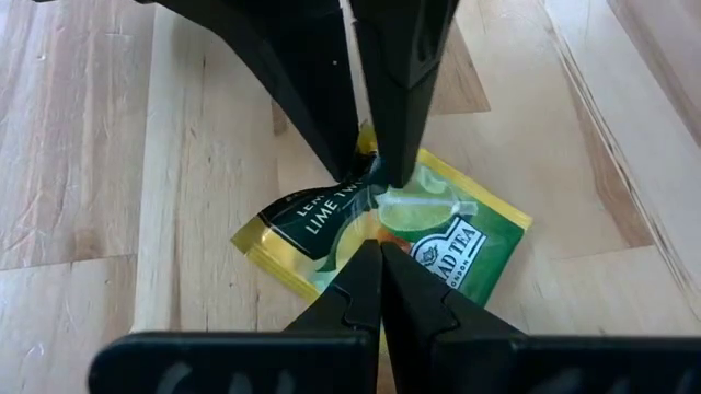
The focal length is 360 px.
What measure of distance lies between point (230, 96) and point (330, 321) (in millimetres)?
135

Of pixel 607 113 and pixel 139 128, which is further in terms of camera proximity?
pixel 607 113

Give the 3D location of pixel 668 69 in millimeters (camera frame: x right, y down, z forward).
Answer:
(174, -72, 194)

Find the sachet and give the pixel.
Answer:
(383, 234)

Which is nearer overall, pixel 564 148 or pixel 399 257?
pixel 399 257

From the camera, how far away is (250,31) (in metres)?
0.08

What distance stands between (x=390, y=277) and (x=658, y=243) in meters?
0.15

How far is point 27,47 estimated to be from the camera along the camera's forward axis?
162 millimetres

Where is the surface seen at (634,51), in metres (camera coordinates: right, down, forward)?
(0.157, -0.082, 0.195)

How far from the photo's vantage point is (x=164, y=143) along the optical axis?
154 millimetres

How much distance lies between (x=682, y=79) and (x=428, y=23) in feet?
0.64

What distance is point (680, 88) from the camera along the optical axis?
190mm

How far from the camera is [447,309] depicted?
6.6cm

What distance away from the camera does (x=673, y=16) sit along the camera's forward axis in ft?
0.68

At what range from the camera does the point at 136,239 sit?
13.9cm

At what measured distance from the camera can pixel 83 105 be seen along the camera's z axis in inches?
6.15

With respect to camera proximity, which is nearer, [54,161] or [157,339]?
[157,339]

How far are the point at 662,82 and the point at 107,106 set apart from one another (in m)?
0.28
